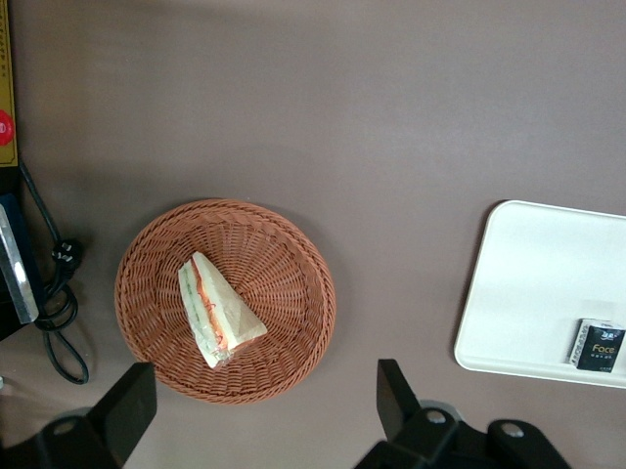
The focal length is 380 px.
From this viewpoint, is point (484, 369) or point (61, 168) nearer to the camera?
point (61, 168)

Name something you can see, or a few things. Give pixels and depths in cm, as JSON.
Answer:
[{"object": "sandwich", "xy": [217, 309], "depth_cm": 46.3}, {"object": "basket", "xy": [293, 254], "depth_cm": 53.0}]

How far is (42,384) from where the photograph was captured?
59.5 centimetres

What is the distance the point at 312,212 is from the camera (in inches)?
20.80

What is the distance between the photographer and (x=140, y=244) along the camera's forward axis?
0.48m

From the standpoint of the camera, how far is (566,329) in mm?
574

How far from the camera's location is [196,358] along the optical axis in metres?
0.57

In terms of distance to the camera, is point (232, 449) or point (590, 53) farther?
point (232, 449)

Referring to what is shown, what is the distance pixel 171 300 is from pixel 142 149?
8.47 inches

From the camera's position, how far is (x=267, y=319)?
0.56 meters

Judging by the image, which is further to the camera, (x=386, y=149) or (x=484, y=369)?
(x=484, y=369)

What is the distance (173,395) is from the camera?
60.1cm

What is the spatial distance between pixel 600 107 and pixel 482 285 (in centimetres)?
27.9

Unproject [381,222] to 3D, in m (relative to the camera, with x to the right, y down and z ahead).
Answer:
(0.093, -0.025, 0.533)

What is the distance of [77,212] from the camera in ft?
1.73

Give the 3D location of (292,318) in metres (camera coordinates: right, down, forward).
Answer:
(-0.034, 0.115, 0.556)

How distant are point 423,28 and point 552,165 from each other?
252 millimetres

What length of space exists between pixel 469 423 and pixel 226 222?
506 millimetres
